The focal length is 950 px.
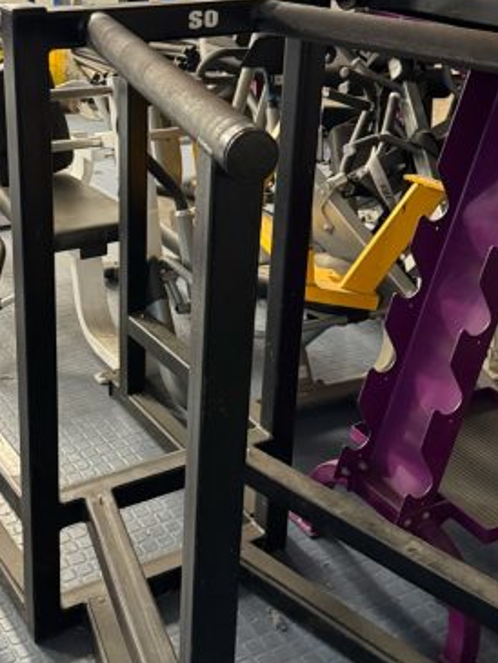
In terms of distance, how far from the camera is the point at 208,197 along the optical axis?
971mm

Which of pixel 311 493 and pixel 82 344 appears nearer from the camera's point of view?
pixel 311 493

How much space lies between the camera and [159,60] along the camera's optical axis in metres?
1.11

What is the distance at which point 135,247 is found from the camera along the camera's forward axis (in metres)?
2.38

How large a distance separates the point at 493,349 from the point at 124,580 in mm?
1732

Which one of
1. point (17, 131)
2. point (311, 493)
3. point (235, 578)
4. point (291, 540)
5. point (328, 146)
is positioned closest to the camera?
point (235, 578)

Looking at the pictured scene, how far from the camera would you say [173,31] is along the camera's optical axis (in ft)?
5.13

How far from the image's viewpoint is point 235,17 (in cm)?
164

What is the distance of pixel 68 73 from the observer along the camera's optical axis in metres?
5.72

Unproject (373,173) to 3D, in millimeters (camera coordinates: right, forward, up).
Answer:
(384, 2974, 495)

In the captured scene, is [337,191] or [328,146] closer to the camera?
[337,191]

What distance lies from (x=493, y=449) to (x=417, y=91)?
1402 millimetres

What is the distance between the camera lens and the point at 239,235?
0.99 meters

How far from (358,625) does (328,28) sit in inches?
45.8

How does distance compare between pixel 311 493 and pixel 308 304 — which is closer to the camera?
pixel 311 493

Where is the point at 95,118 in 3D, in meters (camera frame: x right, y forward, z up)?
(-0.91, 5.50, 1.26)

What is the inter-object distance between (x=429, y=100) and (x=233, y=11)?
2135 mm

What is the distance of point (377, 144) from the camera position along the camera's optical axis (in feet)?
9.94

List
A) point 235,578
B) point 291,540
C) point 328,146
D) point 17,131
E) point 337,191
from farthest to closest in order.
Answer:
1. point 328,146
2. point 337,191
3. point 291,540
4. point 17,131
5. point 235,578

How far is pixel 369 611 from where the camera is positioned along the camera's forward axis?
2.12 m

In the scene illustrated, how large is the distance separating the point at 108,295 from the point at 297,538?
1.40 m

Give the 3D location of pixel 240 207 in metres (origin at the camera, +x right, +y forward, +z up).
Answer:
(-0.01, 0.98, 0.13)

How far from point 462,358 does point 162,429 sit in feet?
2.78
